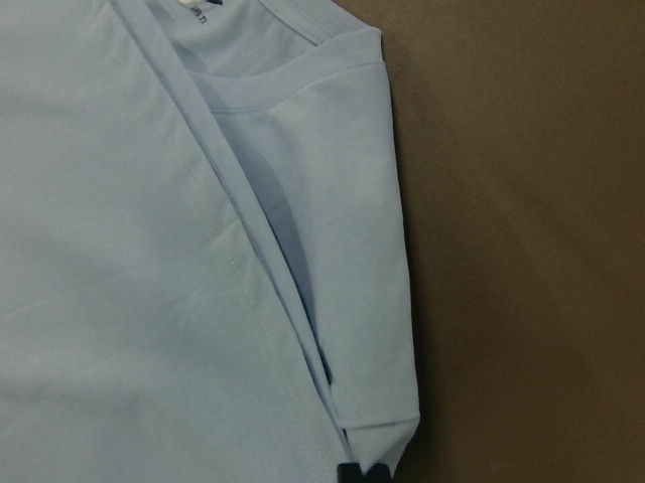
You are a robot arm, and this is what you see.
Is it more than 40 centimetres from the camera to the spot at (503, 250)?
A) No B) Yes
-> A
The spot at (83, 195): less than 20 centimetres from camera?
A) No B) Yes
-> A
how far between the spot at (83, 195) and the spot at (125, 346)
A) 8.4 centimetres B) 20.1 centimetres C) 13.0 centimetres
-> A
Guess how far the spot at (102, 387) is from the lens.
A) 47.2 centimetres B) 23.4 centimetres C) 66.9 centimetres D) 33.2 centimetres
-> B
